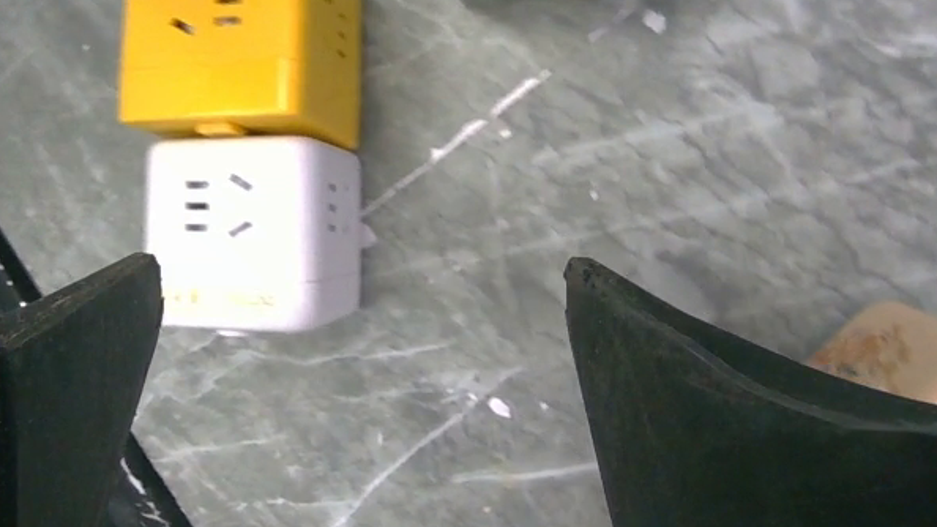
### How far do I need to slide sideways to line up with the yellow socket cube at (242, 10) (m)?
left: 0.036

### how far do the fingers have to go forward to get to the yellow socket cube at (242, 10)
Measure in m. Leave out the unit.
0.081

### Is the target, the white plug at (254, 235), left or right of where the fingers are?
left

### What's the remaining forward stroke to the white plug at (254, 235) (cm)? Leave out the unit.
3.5

